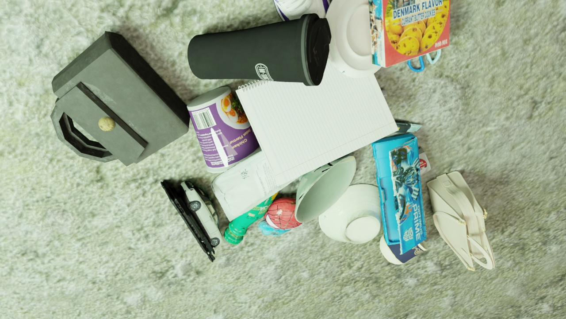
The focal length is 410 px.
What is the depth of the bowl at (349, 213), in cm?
93.8
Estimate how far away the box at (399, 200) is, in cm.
85.4
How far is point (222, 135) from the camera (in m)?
0.675
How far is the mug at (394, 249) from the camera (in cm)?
99.1
